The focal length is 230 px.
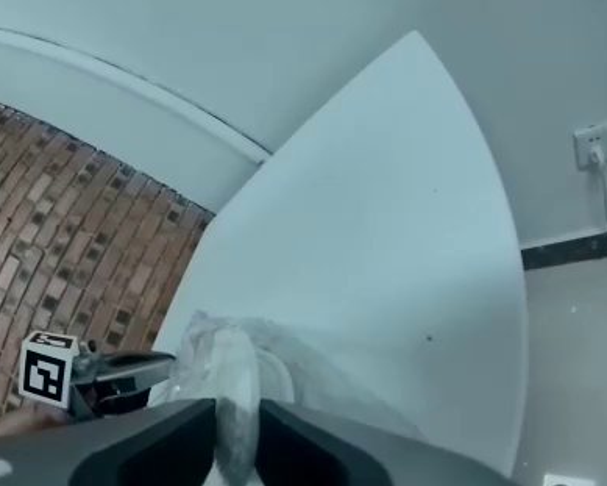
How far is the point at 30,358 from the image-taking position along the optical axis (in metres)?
0.123

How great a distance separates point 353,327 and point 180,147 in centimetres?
73.0

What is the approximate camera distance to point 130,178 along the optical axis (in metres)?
0.737

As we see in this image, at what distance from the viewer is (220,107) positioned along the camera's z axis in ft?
1.689

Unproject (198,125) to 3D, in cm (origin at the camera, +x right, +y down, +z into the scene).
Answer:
(-24.7, -30.7, 54.1)

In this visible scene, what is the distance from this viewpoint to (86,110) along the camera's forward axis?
519 millimetres

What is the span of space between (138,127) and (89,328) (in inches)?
26.23

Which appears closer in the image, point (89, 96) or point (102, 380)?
point (102, 380)

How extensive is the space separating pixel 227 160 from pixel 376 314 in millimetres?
656

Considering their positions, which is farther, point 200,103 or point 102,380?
point 200,103

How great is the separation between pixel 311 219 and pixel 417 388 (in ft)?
0.559

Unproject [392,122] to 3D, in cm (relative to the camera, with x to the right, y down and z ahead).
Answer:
(8.0, -10.5, 20.4)

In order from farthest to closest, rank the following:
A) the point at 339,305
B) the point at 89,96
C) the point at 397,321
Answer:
1. the point at 89,96
2. the point at 339,305
3. the point at 397,321

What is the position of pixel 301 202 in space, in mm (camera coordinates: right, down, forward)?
(-1, -45, 269)

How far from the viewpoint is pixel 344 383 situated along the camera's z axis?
0.390 ft

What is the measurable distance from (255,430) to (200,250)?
0.678m

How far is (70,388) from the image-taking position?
0.458ft

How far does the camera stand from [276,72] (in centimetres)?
43.3

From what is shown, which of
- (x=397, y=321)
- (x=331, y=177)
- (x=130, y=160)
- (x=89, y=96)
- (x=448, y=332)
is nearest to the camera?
(x=448, y=332)

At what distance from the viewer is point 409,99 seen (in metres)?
0.200

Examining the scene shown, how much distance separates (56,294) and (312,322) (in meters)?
0.845

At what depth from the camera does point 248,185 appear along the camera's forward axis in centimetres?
56.9

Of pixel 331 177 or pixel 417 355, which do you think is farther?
pixel 331 177
